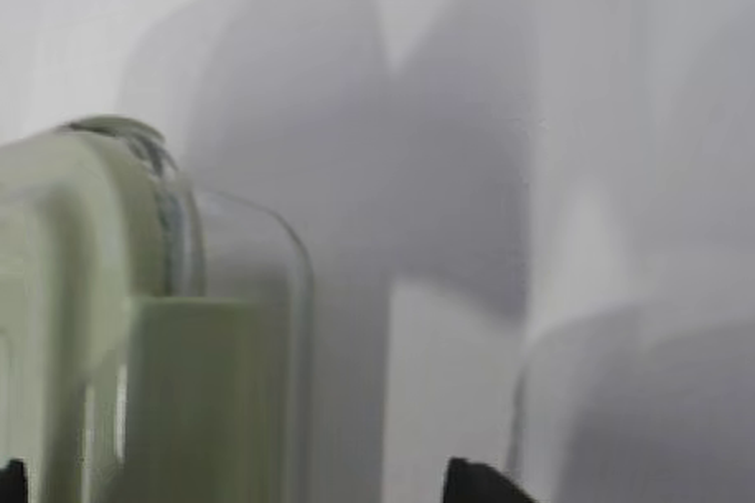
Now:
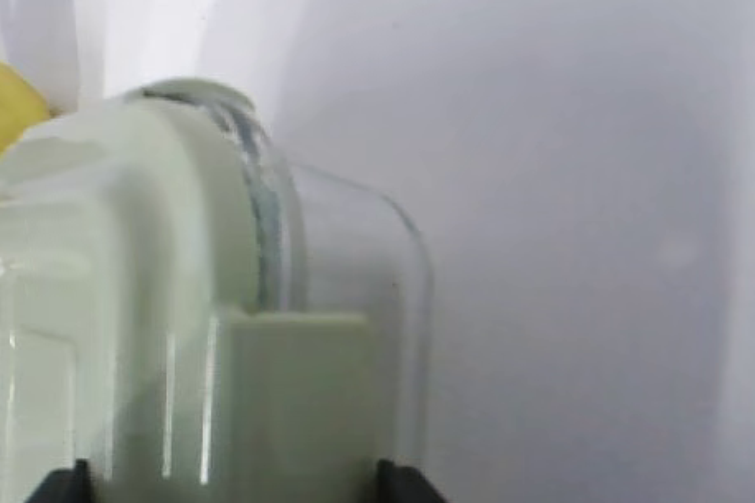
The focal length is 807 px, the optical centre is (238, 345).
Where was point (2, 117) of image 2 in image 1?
out of view
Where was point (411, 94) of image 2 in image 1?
[201, 149]
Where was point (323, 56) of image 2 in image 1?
[146, 120]
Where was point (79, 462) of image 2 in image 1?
moved
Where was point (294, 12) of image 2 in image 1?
[127, 86]
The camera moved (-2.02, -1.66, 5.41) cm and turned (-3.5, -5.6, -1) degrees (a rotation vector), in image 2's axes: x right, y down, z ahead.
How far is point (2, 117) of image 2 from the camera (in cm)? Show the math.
Same point in image 1: out of view, so can't triangulate
Estimated depth ≈ 27.9 cm
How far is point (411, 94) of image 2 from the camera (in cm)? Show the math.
Same point in image 1: (201, 149)
Lens distortion: small
Without the rotation = (201, 149) rotated by (3.5, 5.6, 1) degrees = (284, 96)
Parallax in x = 284 - 411 = -127 px
Pixels from centre = 284 - 238 = 46 px
Depth = (focal length * move right - pixels from centre * move ahead) / parallax = (807 * (-2.02) - 46 * 5.41) / (-127) = (-1630.14 - 248.86) / (-127) = -1879 / (-127) = 14.8 cm
